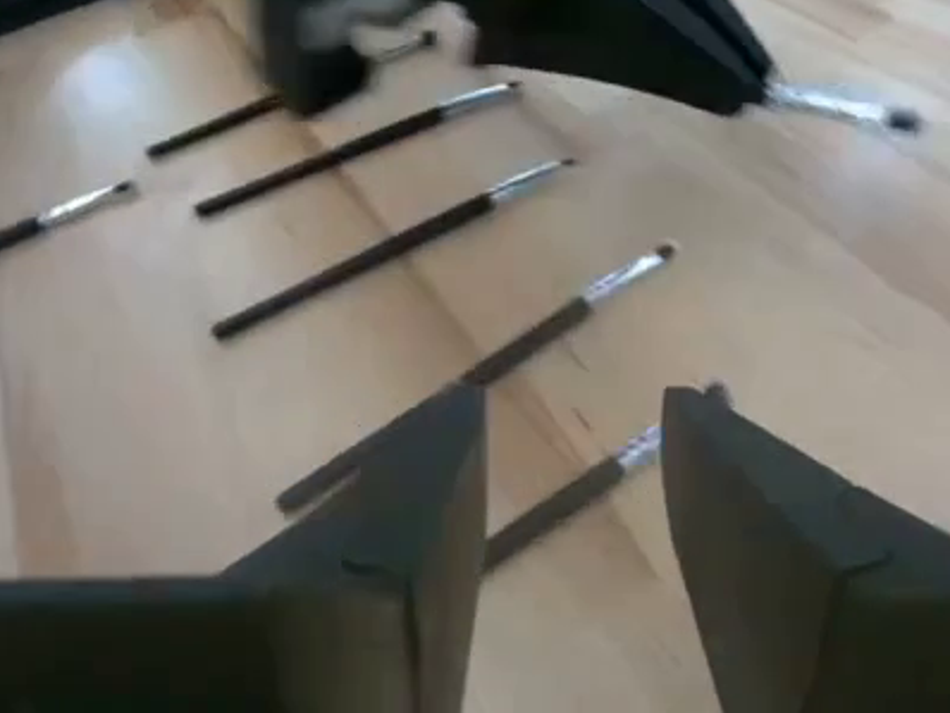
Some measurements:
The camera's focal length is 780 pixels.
If we want the gripper farther from the handle located at column 5, row 237, do we nudge it right or left? Right.
If the gripper's fingertips can go 10 centimetres, is the silver ferrule located at column 118, row 191 too far away to reach in a straight line? Yep.
Looking at this image, if the gripper moves 40 centimetres forward, will the fingertips stop short of the handle located at column 5, row 237? Nope.
